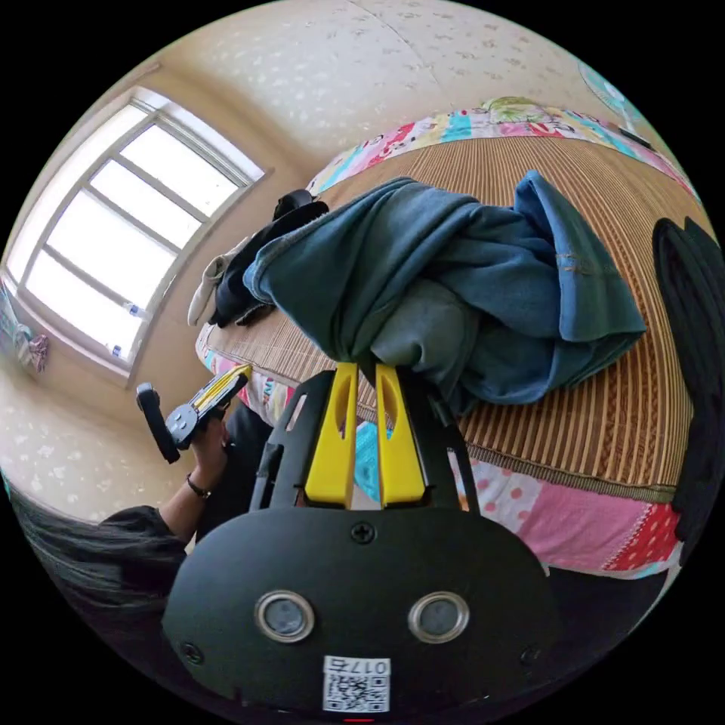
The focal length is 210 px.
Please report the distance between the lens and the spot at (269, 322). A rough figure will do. 46 centimetres
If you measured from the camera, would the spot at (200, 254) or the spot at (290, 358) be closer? The spot at (290, 358)
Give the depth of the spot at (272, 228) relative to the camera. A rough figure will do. 46 centimetres
